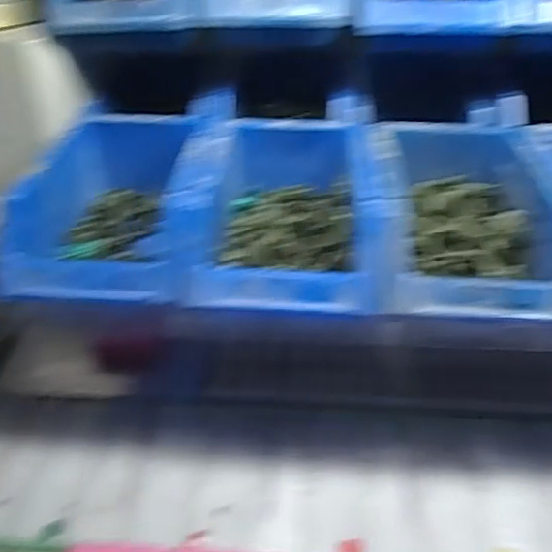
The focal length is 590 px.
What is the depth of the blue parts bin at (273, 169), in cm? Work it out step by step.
Edge pixels: (191, 221), (387, 221)
Actual size ≈ 14.3 cm
Size in the image = 387 − 191 = 196 px
Depth = focal length × actual size / size in the image = 590 × 14.3 / 196 = 43.0 cm
